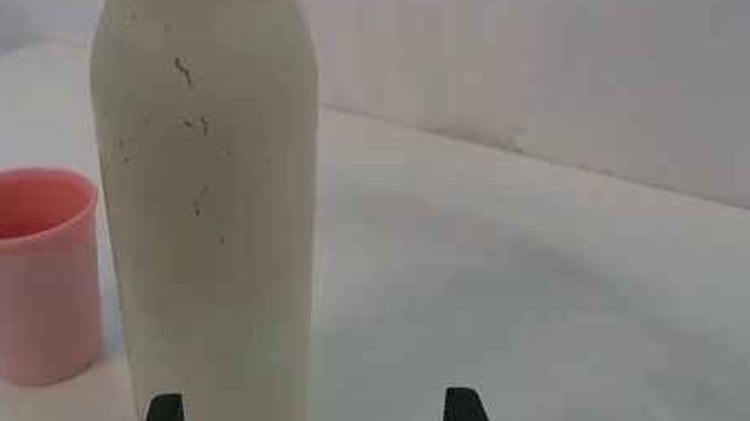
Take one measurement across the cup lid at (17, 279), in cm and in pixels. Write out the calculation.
True size ≈ 10.0 cm
Edge pixels: (13, 170), (21, 385)
Size in pixels = √((21 − 13)² + (385 − 170)²) = 215 px
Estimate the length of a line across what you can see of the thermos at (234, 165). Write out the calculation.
True size ≈ 6.4 cm
Edge pixels: (100, 165), (316, 165)
Size in pixels = 316 − 100 = 216 px
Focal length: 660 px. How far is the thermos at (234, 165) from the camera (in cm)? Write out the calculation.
Distance = focal length × true size ÷ size in pixels = 660 × 6.4 ÷ 216 = 19.6 cm
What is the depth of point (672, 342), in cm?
32.6
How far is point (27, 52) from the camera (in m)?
0.776
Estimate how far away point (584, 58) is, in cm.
46.2
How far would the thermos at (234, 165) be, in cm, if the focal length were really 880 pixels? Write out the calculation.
Distance = focal length × true size ÷ size in pixels = 880 × 6.4 ÷ 216 = 26.1 cm
